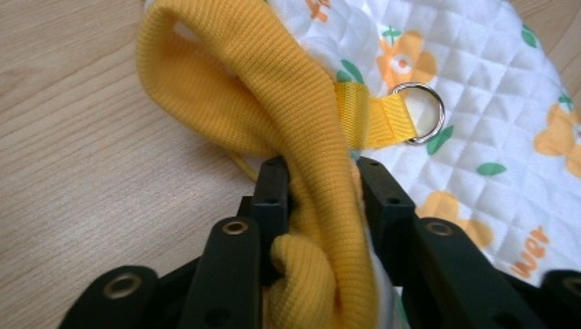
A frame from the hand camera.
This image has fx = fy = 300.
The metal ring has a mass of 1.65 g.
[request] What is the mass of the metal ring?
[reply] The metal ring has a mass of 1.65 g.
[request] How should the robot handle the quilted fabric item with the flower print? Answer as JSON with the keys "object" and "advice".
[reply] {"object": "quilted fabric item with flower print", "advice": "Move it slowly and gently, and avoid snagging the metal ring or stretching the fabric."}
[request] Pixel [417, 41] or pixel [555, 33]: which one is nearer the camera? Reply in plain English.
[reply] That's pixel [417, 41].
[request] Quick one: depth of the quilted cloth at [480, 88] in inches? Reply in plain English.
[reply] Around 4.5 inches.
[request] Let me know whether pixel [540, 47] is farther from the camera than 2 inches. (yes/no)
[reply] yes
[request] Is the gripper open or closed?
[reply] Partly closed, around fabric
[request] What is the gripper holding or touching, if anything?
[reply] The gripper is holding a bunched-up piece of yellow ribbed fabric attached to a white quilted item.
